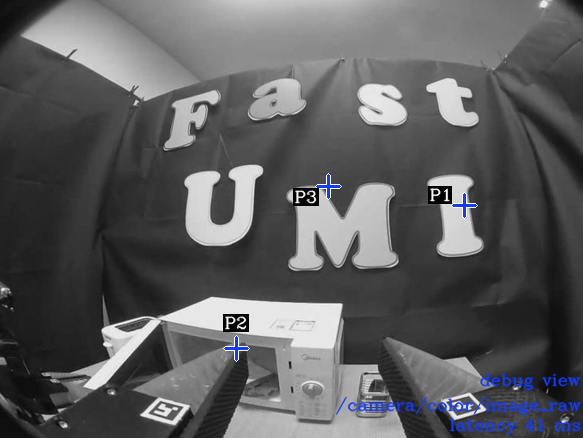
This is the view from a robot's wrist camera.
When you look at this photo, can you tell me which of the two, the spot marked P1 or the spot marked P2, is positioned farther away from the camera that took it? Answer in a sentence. The farther one is the spot marked P1.
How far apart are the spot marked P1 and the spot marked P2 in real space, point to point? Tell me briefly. approx 84.6 cm
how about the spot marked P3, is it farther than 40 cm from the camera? yep
